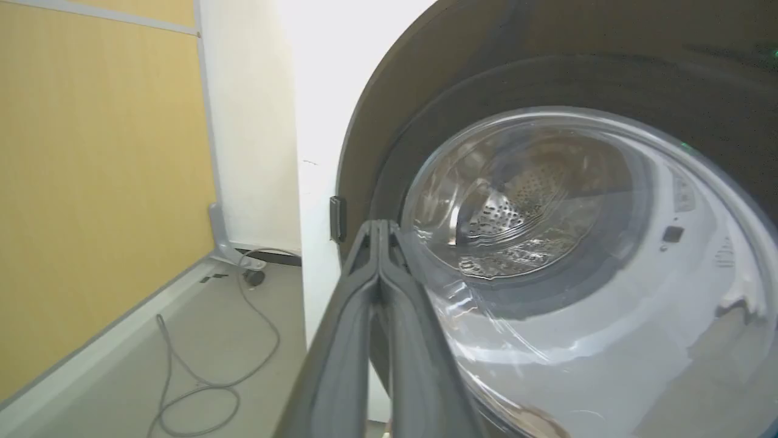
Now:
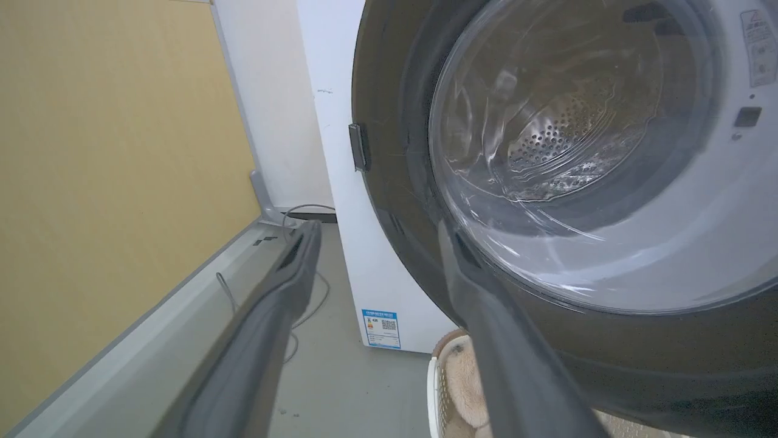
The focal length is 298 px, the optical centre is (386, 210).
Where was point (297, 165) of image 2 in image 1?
[261, 203]
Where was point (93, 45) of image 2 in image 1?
[66, 65]
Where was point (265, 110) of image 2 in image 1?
[236, 146]
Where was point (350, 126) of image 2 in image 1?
[331, 199]
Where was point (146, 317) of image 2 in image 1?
[65, 360]
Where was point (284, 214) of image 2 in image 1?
[242, 253]
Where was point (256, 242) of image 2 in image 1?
[204, 279]
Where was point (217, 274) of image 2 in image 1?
[157, 315]
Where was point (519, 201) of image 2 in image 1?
[480, 280]
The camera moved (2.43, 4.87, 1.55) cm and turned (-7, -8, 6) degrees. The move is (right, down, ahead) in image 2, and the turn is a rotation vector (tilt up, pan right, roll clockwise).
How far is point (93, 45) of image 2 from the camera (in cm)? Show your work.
Same point in image 1: (66, 65)
Lens distortion: too large to triangulate
Depth by eye ≈ 57.4 cm
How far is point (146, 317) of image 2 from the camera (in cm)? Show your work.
Same point in image 1: (65, 360)
Lens distortion: too large to triangulate
Depth by eye ≈ 73.4 cm
